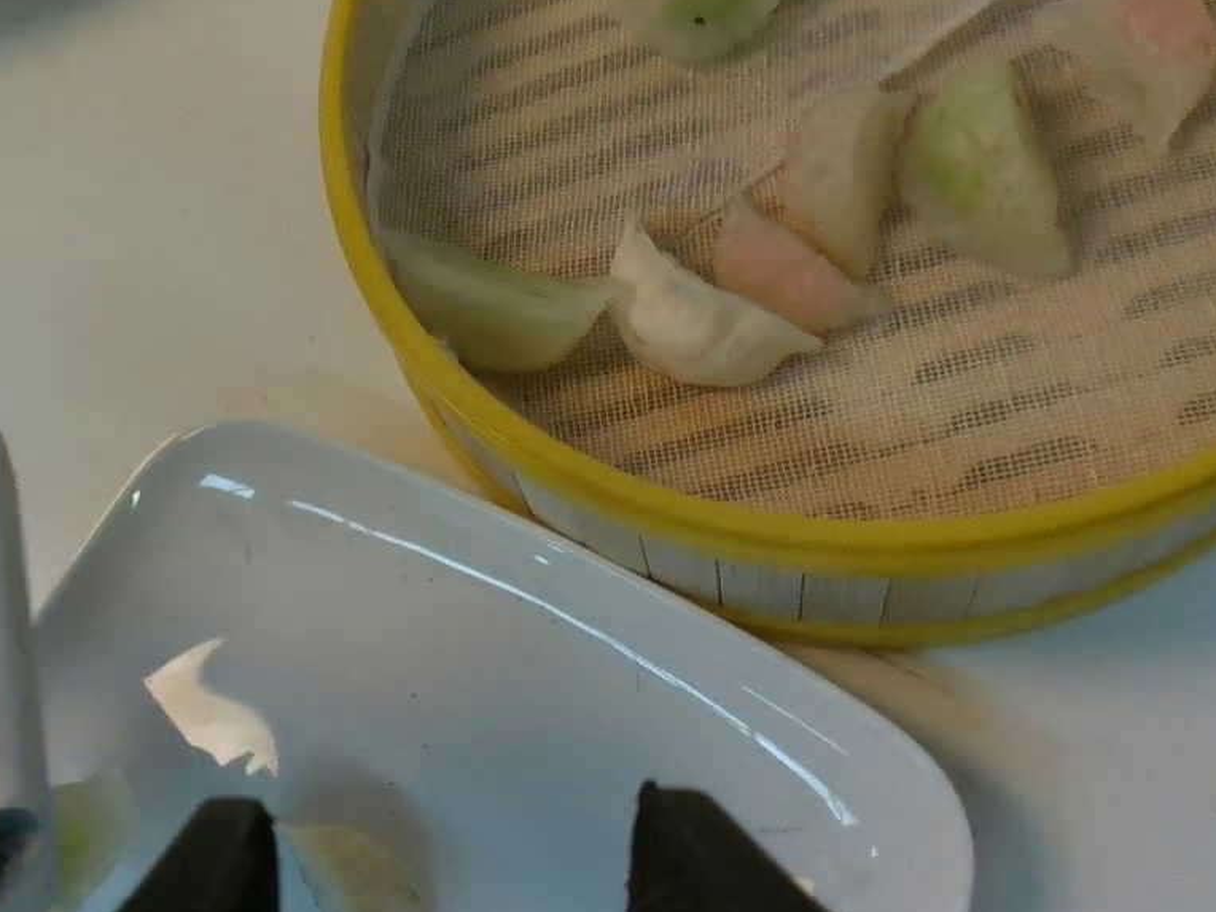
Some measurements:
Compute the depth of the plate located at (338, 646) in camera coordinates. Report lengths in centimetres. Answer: approx. 38 centimetres
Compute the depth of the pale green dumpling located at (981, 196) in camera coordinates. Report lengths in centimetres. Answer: approx. 35 centimetres
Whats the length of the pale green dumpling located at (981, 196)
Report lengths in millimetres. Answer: approx. 51 millimetres
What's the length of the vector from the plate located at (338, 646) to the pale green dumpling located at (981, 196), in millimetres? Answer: approx. 195 millimetres
